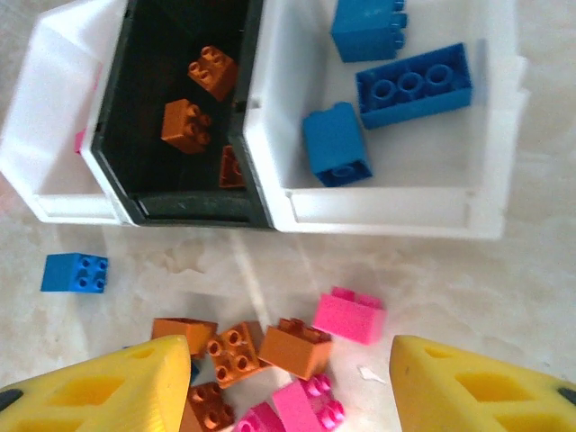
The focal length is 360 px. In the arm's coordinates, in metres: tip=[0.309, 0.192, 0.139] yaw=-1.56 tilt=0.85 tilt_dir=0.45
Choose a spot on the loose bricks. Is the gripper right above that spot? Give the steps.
Loose bricks: pixel (292, 346)
Where the gripper would land: (373, 340)
Gap right in the image ≈ -0.044 m
Gap up in the image ≈ -0.004 m
Image right, in the arm's axes = (cos(yaw), sin(yaw)) = (cos(-1.56), sin(-1.56)) = (0.011, -1.000)
Image up, in the arm's axes = (-sin(yaw), cos(yaw)) = (1.000, 0.011)
Move = gap right · image right + gap up · image up = -0.044 · (0.011, -1.000) + (-0.004) · (1.000, 0.011) = (-0.004, 0.044) m
Goal = tip + move = (0.309, 0.192) + (-0.004, 0.044) = (0.305, 0.236) m
Length of the move = √((-0.004)² + 0.044²) = 0.044 m
Lined up (within 0.02 m)? 0.044 ≥ 0.02, so no
